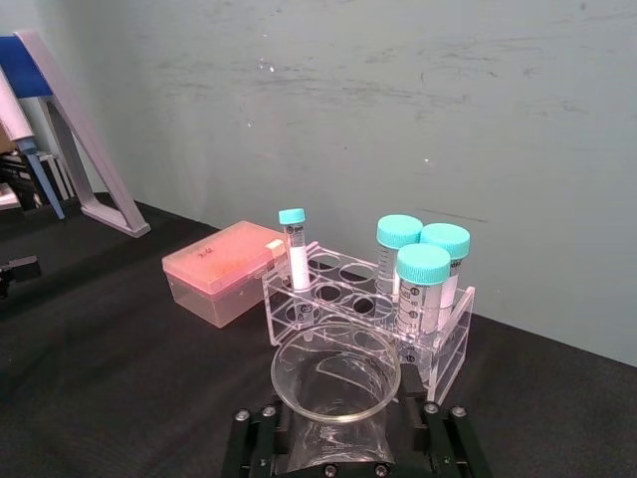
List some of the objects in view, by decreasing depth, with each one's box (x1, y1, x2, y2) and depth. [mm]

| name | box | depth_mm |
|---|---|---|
| pink plastic box | [162, 221, 287, 328] | 369 |
| centrifuge tube | [279, 208, 310, 291] | 321 |
| centrifuge tube | [376, 214, 422, 299] | 287 |
| centrifuge tube | [420, 223, 470, 330] | 270 |
| centrifuge tube | [395, 244, 451, 341] | 244 |

